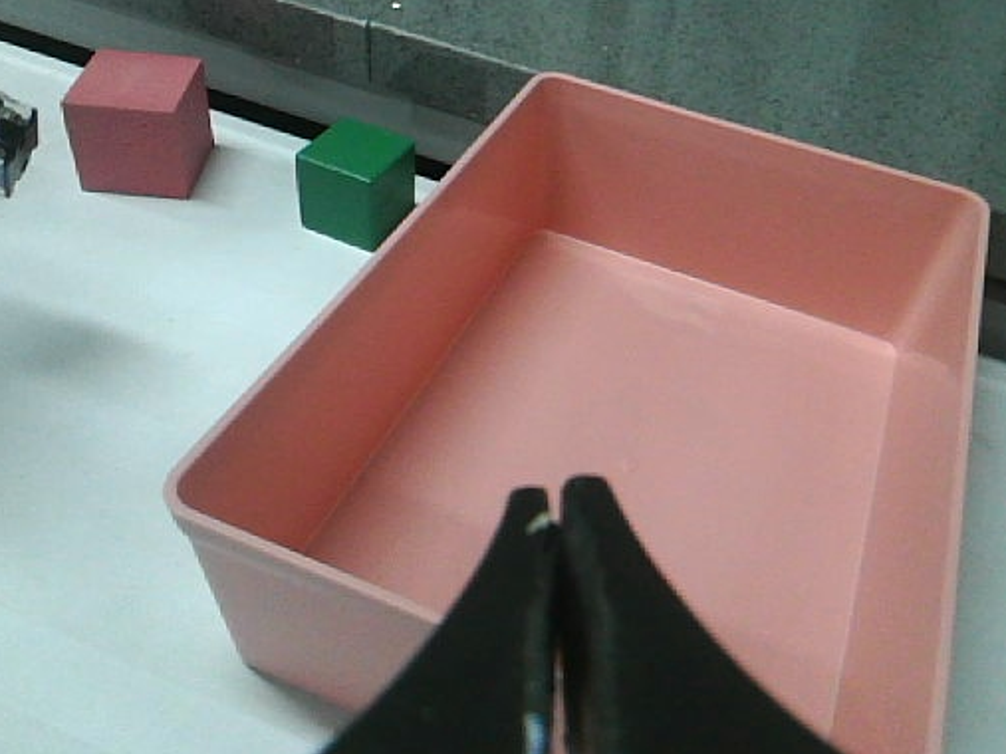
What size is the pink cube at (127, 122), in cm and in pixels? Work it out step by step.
Real span ≈ 8.1 cm
Edges: (64, 117), (211, 129)
Span in the image = √((211 − 64)² + (129 − 117)²) = 147 px
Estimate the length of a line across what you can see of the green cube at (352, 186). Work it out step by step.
Real span ≈ 6.8 cm
Edges: (335, 238), (373, 125)
Span in the image = √((373 − 335)² + (238 − 125)²) = 119 px
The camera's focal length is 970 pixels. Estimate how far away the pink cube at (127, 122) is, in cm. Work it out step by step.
Distance from the camera = focal length × real span ÷ span in the image = 970 × 8.1 ÷ 147 = 53.4 cm
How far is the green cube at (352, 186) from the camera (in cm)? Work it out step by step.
Distance from the camera = focal length × real span ÷ span in the image = 970 × 6.8 ÷ 119 = 55.4 cm
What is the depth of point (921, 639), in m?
0.314
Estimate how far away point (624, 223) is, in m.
0.558
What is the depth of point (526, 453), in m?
0.451
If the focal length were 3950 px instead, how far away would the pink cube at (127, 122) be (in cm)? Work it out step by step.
Distance from the camera = focal length × real span ÷ span in the image = 3950 × 8.1 ÷ 147 = 217.7 cm
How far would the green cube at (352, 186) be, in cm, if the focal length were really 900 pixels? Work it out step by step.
Distance from the camera = focal length × real span ÷ span in the image = 900 × 6.8 ÷ 119 = 51.4 cm
